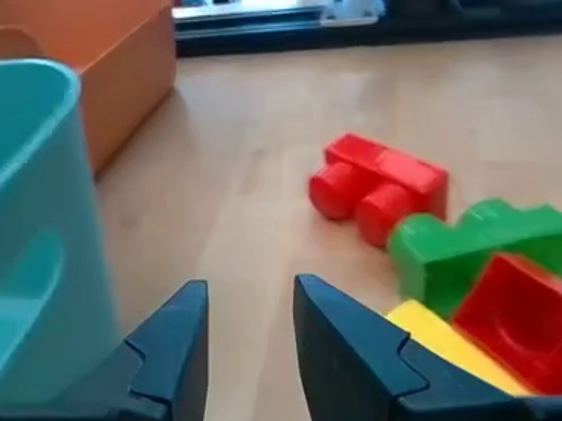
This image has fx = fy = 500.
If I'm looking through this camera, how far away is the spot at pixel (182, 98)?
About 16.6 in.
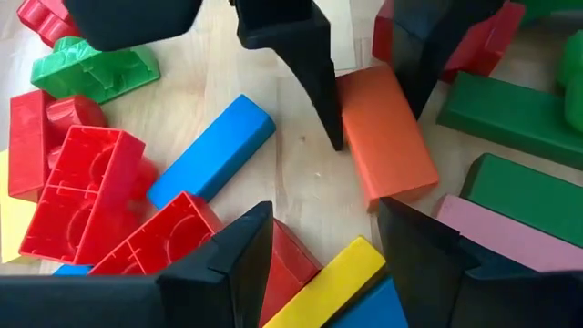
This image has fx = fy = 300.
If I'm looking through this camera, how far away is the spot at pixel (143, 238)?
About 4.8 in.
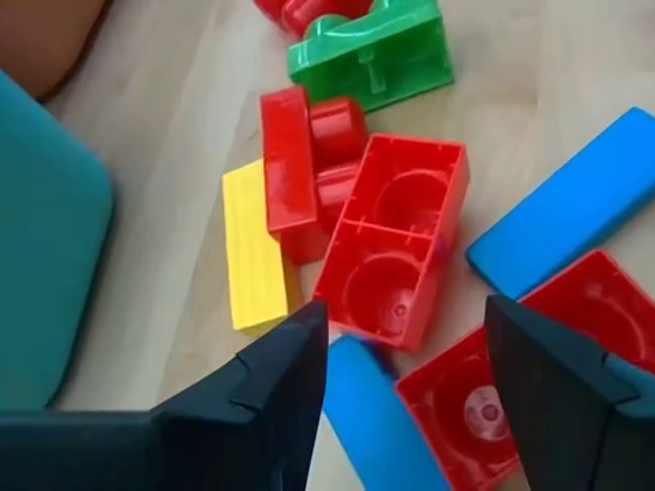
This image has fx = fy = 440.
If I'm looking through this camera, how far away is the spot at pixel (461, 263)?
About 6.1 in.
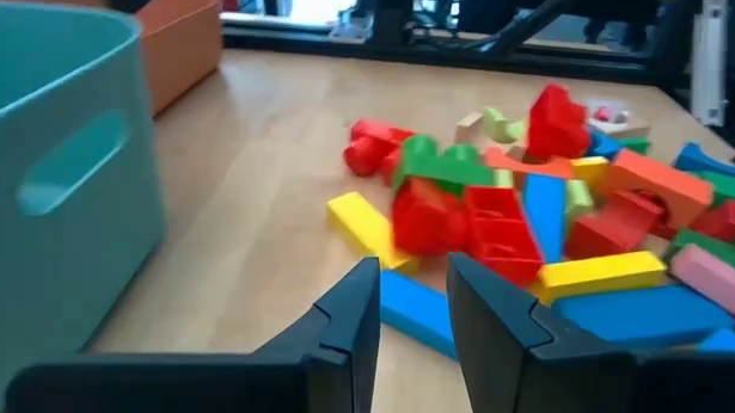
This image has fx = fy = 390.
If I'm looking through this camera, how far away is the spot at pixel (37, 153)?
About 5.3 in.
